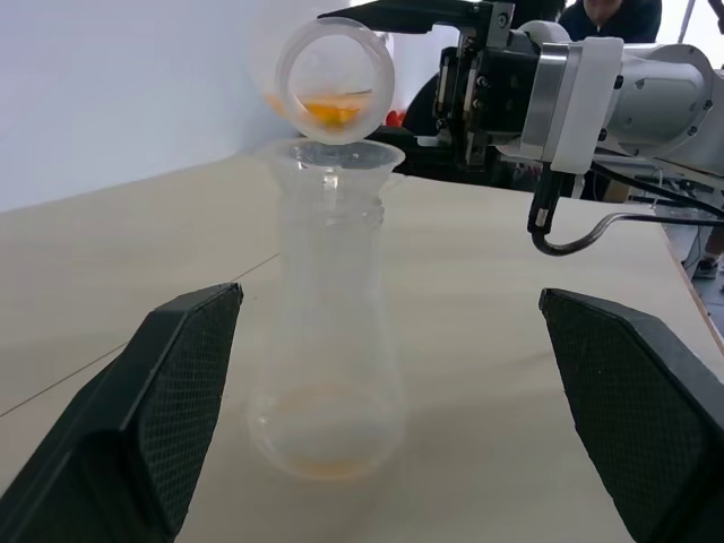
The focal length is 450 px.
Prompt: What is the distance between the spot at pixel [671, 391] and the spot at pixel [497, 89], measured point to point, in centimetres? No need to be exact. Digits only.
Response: 18

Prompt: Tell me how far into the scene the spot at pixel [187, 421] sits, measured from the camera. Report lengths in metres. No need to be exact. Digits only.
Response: 0.07

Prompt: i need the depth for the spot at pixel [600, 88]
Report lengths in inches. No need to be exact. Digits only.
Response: 8

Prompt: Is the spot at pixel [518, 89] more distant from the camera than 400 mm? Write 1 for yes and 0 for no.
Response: 0

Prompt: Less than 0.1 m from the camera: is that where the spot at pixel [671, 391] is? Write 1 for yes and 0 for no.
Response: 1

